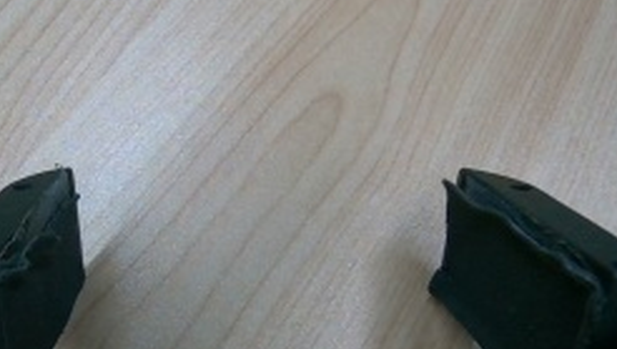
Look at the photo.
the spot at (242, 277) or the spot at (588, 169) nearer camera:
spot at (242, 277)
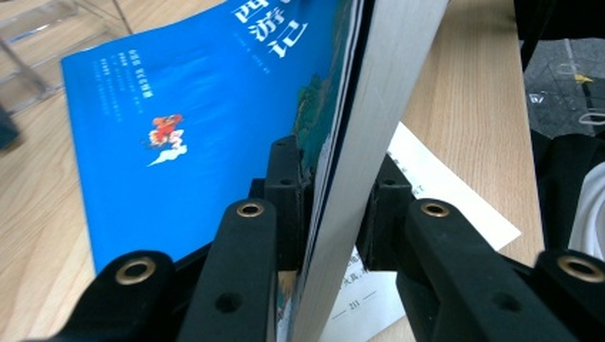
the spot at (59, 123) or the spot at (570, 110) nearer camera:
spot at (59, 123)
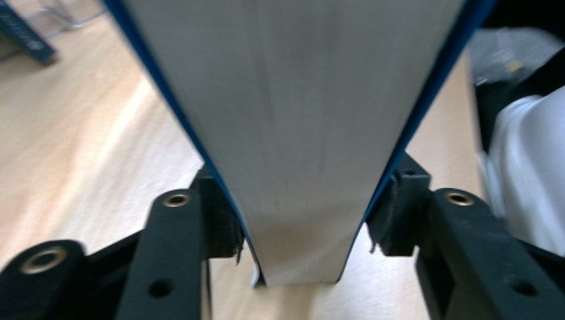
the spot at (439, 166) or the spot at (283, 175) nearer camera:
spot at (283, 175)
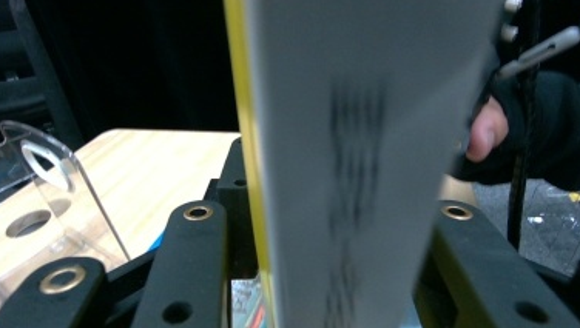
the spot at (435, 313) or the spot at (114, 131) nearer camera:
spot at (435, 313)
